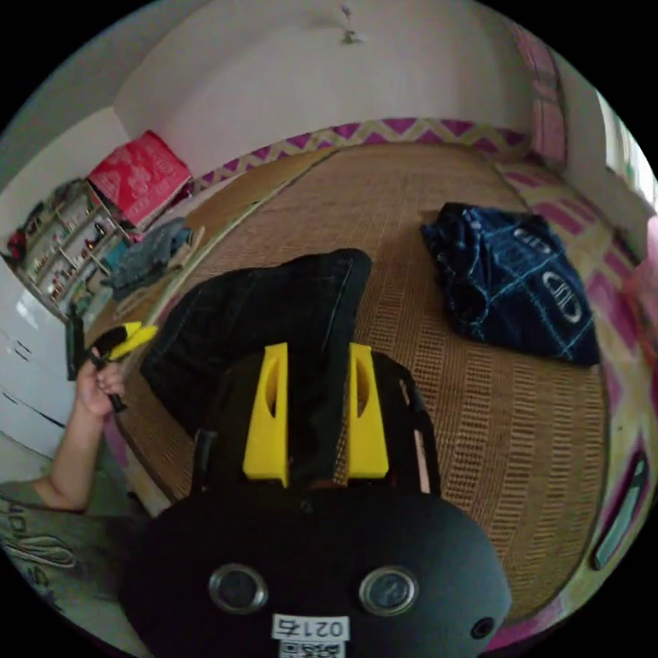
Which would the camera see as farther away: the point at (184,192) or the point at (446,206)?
point at (184,192)
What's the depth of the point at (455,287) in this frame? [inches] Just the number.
12
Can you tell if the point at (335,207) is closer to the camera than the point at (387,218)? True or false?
False
